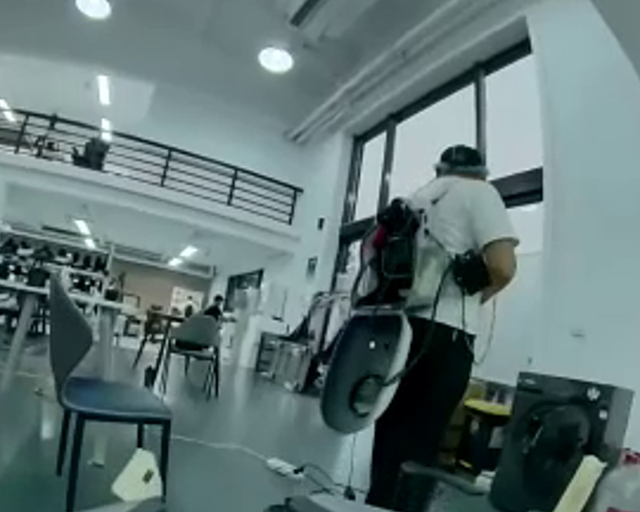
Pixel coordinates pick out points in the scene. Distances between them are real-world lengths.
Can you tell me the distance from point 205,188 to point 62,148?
103.30 inches

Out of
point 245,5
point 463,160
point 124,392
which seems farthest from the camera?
point 245,5

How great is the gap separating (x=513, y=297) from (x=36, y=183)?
6.443 meters

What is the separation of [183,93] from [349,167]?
3368mm

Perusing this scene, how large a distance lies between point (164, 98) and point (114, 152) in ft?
4.738

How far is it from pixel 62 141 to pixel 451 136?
593.3cm

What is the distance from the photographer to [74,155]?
5.076 metres

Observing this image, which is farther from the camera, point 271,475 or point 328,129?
point 328,129

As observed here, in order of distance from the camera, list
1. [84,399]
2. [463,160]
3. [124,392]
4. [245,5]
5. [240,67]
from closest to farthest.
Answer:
[84,399]
[124,392]
[463,160]
[245,5]
[240,67]

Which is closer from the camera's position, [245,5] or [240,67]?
[245,5]

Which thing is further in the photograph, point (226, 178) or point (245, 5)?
point (226, 178)

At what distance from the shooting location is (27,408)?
1449 millimetres

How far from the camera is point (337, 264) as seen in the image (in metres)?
6.004

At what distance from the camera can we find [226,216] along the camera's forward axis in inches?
238.96

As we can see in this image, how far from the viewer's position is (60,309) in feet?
2.702

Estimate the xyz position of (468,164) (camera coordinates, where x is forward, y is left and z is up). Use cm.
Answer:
(155.7, -63.2, 39.3)

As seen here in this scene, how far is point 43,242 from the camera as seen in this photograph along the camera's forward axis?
15.133 feet

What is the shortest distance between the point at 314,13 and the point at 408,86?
5.288 feet

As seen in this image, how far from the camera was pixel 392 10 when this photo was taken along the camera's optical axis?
193.24 inches

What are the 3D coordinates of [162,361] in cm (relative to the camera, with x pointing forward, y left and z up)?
(288.2, 139.6, -93.2)

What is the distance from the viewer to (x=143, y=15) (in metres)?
4.956

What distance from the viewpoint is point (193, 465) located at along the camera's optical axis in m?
1.488

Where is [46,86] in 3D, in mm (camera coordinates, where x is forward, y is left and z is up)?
(5738, 5226, 3760)
